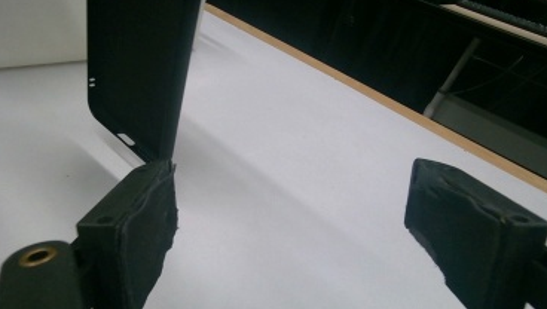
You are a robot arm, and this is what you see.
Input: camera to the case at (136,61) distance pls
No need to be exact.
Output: About 7 in.
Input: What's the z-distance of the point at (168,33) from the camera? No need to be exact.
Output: About 6 in.
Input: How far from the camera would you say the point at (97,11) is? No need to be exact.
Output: About 8 in.
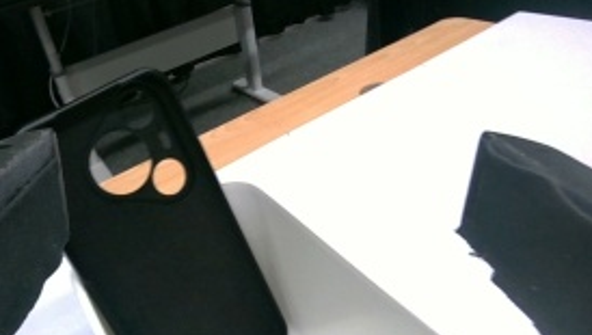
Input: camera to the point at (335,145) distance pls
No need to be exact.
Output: About 17 in.
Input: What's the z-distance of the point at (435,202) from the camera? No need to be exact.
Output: About 14 in.
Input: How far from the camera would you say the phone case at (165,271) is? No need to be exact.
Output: About 8 in.
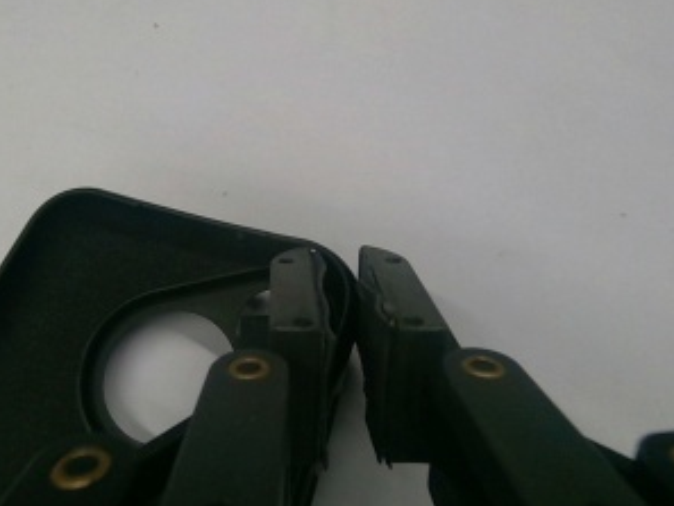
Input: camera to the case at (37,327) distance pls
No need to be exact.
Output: About 3 in.
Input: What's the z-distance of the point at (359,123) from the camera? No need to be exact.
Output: About 6 in.
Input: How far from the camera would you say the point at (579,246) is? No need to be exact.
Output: About 5 in.
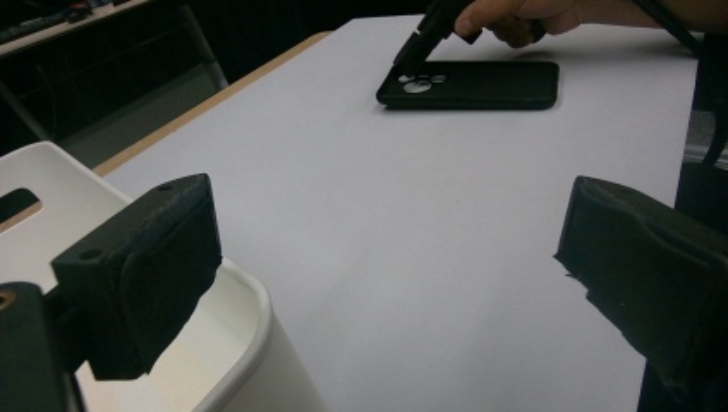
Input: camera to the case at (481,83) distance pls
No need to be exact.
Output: About 14 in.
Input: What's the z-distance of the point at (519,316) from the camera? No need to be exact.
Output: About 7 in.
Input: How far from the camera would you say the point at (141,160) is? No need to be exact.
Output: About 17 in.
